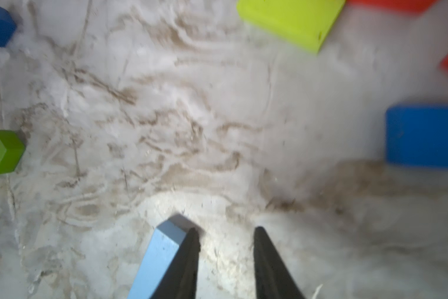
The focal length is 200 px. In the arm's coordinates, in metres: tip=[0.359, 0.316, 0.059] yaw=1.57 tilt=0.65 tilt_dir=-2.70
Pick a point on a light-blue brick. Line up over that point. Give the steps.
Light-blue brick: at (159, 255)
Going straight down, the gripper lands at: (244, 211)
Offset right in the picture ~ -0.056 m
Offset up in the picture ~ -0.028 m
Picture right, in the arm's axes = (cos(yaw), sin(yaw)) = (cos(1.57), sin(1.57)) = (0.001, 1.000)
Picture up, in the arm's axes = (-sin(yaw), cos(yaw)) = (-1.000, 0.001)
Move = offset right * picture right + offset up * picture up = -0.056 * (0.001, 1.000) + (-0.028) * (-1.000, 0.001) = (0.028, -0.056) m
New position = tip + move = (0.359, 0.316) + (0.028, -0.056) = (0.387, 0.260) m
Length of the move = sqrt(0.028**2 + (-0.056)**2) = 0.063 m
Already lined up (within 0.02 m)? 0.063 >= 0.02, so no
